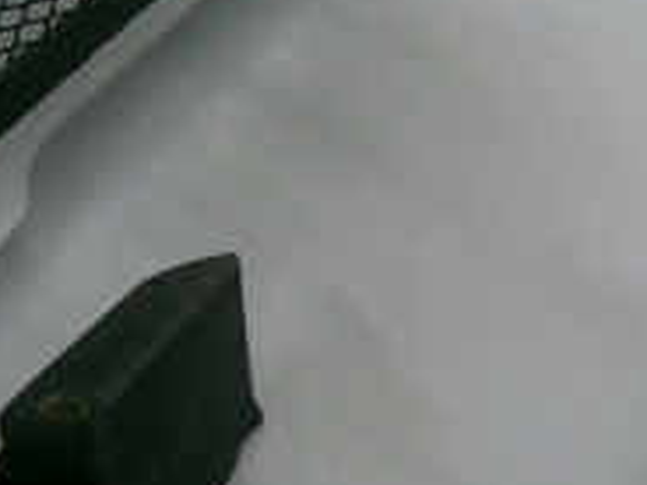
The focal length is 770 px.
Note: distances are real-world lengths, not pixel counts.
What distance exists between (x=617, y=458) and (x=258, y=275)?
0.058 metres

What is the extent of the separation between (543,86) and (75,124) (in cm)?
7.9

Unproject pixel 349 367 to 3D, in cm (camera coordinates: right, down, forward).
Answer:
(0.4, 1.7, 10.8)

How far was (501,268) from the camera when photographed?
0.111m

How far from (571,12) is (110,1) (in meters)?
0.077

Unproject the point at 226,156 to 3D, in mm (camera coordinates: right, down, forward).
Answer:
(-15, -14, 130)

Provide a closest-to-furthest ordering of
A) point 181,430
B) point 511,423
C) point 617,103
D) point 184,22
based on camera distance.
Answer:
point 181,430 < point 511,423 < point 617,103 < point 184,22

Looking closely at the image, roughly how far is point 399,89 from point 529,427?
6.2cm

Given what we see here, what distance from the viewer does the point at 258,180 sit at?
0.126 m

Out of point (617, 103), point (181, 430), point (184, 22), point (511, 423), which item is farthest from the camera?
point (184, 22)

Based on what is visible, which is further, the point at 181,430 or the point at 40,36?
the point at 40,36

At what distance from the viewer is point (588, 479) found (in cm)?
9.3

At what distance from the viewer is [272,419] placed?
0.106 metres

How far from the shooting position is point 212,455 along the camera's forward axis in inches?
3.26

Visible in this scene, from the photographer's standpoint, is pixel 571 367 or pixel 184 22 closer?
pixel 571 367

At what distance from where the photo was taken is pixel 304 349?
0.362ft

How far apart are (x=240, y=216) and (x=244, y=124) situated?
1.8 centimetres

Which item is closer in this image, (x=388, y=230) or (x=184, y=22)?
(x=388, y=230)

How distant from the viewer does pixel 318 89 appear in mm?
134

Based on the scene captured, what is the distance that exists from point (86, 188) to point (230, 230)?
0.026 meters

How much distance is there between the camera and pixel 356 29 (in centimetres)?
14.0

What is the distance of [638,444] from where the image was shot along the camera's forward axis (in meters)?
0.094

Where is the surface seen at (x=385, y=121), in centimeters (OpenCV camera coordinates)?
(1.1, -2.0, 12.8)
